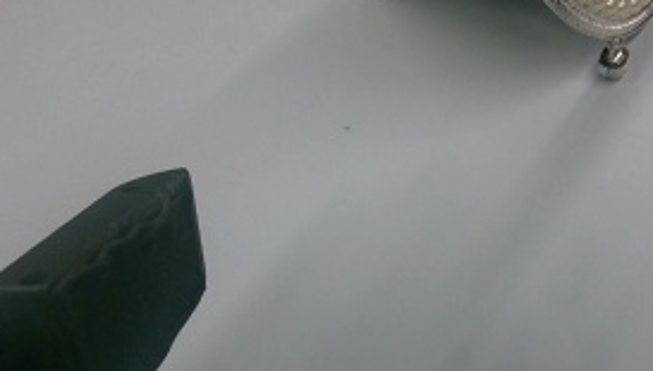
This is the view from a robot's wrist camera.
From where the picture was taken, the surface at [273, 29] is about 0.258 m away.
Between the surface at [319, 101] and the surface at [489, 367], the one more in the foreground is the surface at [489, 367].
Between the surface at [249, 123] and the surface at [82, 49], the one lying at greater depth is the surface at [82, 49].
Checking the surface at [96, 113] against the surface at [525, 156], the one with less depth is the surface at [525, 156].
The 3D distance between the surface at [525, 156] and the surface at [273, 29] comes to 0.140 m.
The surface at [249, 123] and the surface at [82, 49] are 0.123 m apart.
Measured in 3D, the distance from the surface at [96, 113] to the surface at [319, 101] is 0.105 m.
